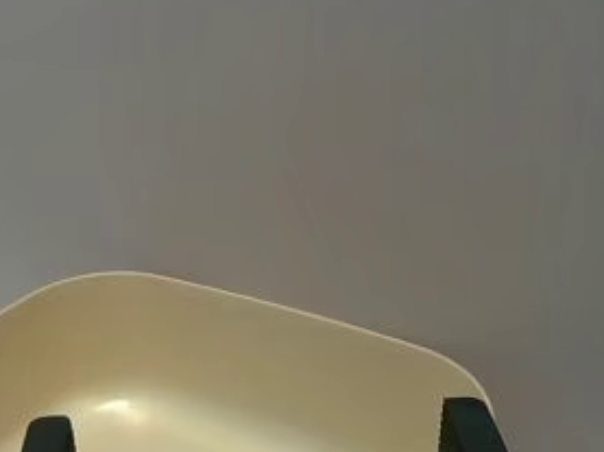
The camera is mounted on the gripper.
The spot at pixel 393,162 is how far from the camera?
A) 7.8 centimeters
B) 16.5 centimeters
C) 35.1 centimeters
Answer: C
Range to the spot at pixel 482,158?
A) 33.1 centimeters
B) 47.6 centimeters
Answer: A
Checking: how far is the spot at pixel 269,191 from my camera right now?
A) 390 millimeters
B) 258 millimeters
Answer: A
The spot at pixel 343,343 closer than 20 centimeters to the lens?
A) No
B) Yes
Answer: A
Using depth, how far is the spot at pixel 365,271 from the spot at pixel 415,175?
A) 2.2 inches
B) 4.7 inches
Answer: A
